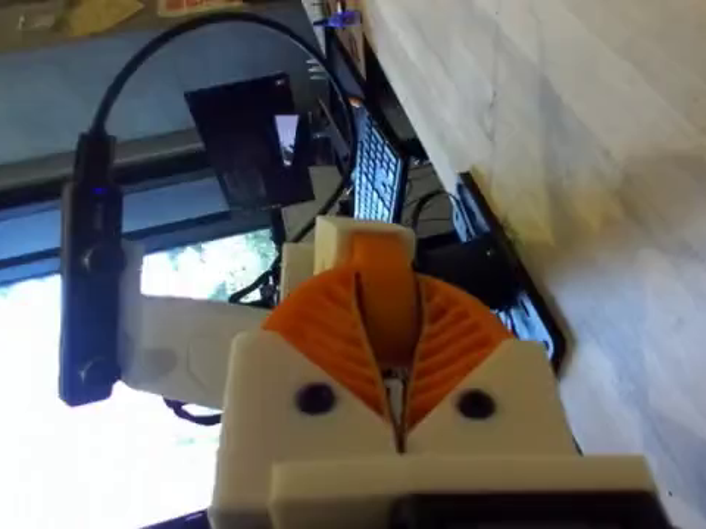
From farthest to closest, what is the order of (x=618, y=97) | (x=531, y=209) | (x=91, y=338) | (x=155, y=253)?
(x=155, y=253) > (x=531, y=209) > (x=91, y=338) > (x=618, y=97)

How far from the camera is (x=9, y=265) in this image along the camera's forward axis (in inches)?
113.00

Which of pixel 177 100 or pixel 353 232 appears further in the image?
pixel 177 100

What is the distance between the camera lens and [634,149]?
0.250 m

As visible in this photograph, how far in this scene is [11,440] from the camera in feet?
8.316

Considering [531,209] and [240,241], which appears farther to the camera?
[240,241]

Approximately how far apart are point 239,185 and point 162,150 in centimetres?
114.7

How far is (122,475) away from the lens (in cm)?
248.3

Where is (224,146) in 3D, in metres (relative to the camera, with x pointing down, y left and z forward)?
(-0.391, 0.421, 1.800)

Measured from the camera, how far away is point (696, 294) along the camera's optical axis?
231mm

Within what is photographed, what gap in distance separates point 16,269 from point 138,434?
1.095 meters

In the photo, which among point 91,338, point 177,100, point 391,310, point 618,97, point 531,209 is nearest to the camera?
point 391,310

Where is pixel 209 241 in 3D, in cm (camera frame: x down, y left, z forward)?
(-12.7, 78.6, 303.1)

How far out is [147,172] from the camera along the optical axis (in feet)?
9.699

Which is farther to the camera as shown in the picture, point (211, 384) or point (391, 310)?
point (211, 384)

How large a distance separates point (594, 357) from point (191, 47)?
2.561 m

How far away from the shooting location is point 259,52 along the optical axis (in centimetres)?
256.3

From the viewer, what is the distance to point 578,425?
38.5 cm

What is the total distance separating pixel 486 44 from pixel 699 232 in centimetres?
23.1

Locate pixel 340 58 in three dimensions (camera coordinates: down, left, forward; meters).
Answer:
(-0.333, 0.019, 0.863)

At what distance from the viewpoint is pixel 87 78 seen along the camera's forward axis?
8.348ft

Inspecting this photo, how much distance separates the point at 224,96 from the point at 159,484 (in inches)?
69.20

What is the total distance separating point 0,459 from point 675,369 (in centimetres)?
293.9
